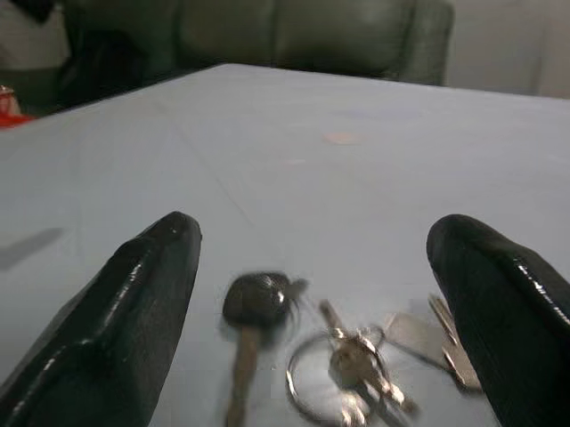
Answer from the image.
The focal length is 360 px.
Is the surface at <475, 361> nearer to the camera than the surface at <354, 351>, or the other way round?
A: the surface at <354, 351>
B: the surface at <475, 361>
B
Tell me: the surface at <438, 173> or the surface at <520, 290>, which is nearer the camera?
A: the surface at <520, 290>
B: the surface at <438, 173>
A
Could you check which is nearer to the camera, the surface at <185, 286> or the surface at <245, 143>?
A: the surface at <185, 286>
B: the surface at <245, 143>
A
What's the depth of the surface at <167, 144> in this frame?
A: 744 millimetres
B: 384 millimetres
B
how far the surface at <354, 351> from the surface at <438, 173>
A: 105 millimetres
B: 24 millimetres
C: 50 millimetres
D: 217 millimetres
D
